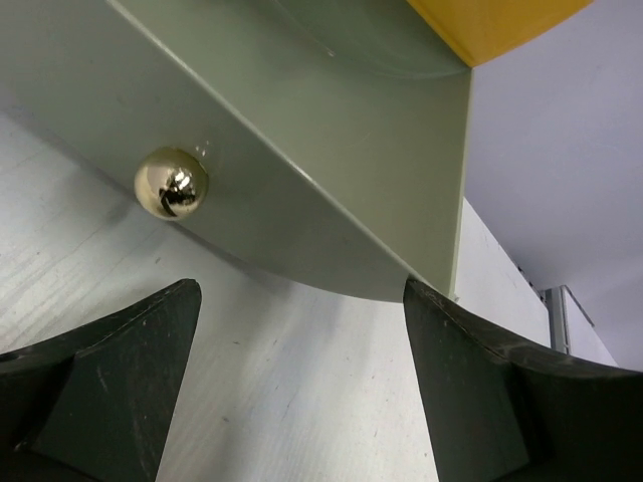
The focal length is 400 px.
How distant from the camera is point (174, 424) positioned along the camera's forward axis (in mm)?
140

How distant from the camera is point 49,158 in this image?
14.1cm

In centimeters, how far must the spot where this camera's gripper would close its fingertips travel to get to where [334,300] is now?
7.3

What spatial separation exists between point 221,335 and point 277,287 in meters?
0.040

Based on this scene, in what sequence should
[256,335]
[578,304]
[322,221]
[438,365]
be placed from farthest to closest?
[578,304]
[256,335]
[322,221]
[438,365]

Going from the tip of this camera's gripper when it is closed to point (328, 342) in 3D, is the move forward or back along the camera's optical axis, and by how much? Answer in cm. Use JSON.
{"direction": "forward", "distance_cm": 5.5}

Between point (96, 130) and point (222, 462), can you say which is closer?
point (96, 130)

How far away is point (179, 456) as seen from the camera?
0.450 ft

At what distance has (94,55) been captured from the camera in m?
0.098

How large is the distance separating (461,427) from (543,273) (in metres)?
0.514

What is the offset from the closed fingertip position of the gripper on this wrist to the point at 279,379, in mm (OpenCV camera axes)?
(-10, 44, 28)

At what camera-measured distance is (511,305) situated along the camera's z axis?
39.6cm

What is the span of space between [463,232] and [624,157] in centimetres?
19.4

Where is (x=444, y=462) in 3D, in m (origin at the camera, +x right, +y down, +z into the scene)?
(0.034, 0.057, 0.102)

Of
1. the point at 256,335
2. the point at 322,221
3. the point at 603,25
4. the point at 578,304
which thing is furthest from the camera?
the point at 578,304

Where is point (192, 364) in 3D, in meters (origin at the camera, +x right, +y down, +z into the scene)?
(-0.047, 0.046, 0.152)

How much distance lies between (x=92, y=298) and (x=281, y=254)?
68 mm

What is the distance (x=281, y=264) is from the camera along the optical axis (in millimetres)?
157

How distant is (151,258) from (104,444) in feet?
0.268

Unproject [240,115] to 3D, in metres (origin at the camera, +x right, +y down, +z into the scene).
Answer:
(-0.019, -0.034, 0.104)

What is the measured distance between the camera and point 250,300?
7.10 inches

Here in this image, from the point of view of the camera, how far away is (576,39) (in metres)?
0.350

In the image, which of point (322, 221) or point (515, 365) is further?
point (322, 221)

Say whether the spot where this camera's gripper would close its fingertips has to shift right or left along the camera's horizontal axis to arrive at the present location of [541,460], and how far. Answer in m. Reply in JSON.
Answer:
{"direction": "right", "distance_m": 0.042}

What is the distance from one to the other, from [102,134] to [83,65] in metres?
0.024

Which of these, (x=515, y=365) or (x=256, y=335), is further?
(x=256, y=335)

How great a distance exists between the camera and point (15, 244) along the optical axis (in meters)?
0.125
